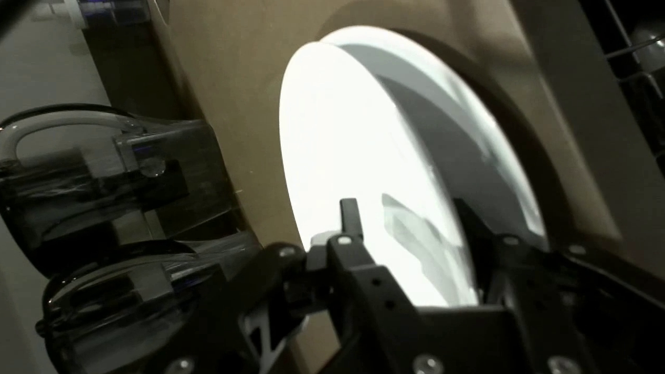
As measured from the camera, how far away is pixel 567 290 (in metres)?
0.115

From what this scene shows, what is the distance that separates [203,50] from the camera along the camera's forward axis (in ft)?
1.534

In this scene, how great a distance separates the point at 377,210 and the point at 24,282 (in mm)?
612

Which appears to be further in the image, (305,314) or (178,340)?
(305,314)

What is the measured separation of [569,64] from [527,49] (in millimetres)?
19

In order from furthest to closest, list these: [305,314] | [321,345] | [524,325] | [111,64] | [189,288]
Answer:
1. [111,64]
2. [189,288]
3. [321,345]
4. [305,314]
5. [524,325]

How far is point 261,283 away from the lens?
10.3cm

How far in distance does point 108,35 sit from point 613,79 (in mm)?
756

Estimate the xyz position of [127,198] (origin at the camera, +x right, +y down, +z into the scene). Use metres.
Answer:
(-0.280, 0.015, 0.529)

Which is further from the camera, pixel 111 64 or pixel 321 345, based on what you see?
pixel 111 64

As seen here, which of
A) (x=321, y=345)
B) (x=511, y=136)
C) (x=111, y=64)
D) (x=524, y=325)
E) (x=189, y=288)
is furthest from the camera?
(x=111, y=64)

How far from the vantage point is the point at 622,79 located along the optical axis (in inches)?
12.09

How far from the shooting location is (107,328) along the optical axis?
1.477ft

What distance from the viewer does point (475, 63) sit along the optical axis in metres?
0.148

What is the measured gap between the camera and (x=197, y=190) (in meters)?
0.571

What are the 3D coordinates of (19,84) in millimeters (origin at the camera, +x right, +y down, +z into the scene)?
(-499, -164, 620)

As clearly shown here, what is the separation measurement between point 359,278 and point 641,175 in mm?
113

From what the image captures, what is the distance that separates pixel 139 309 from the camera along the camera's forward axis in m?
0.476

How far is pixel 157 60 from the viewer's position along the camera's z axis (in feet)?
2.264

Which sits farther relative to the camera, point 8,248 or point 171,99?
point 171,99

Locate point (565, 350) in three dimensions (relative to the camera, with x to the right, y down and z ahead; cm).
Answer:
(4.4, 3.1, 7.2)

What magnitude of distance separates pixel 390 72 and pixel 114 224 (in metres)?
0.499

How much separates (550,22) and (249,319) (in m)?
0.140
